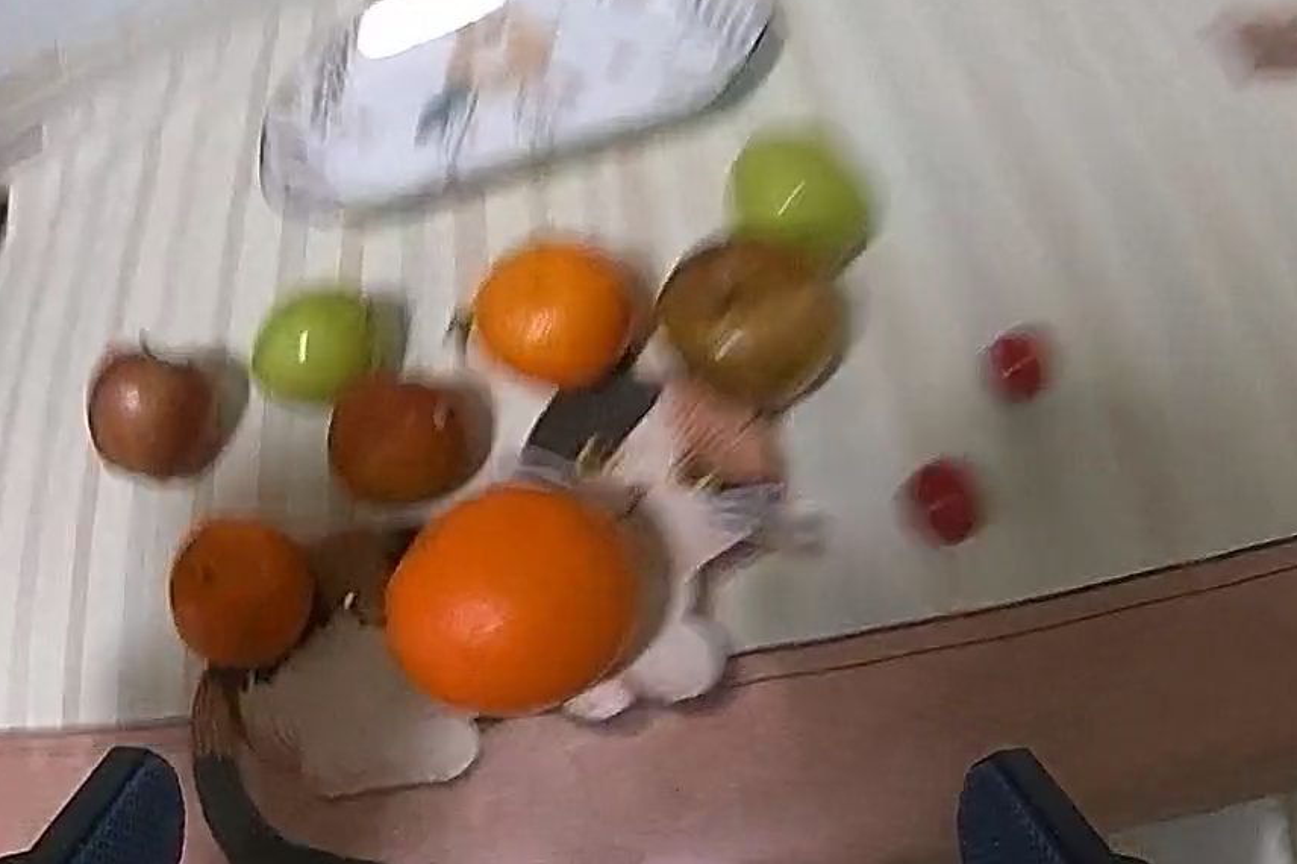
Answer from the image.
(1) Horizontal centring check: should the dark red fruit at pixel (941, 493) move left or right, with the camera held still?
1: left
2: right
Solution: 1
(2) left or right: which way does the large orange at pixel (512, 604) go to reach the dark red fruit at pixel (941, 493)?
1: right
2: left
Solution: 1
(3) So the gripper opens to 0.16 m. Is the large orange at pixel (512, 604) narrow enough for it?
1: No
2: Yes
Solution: 2
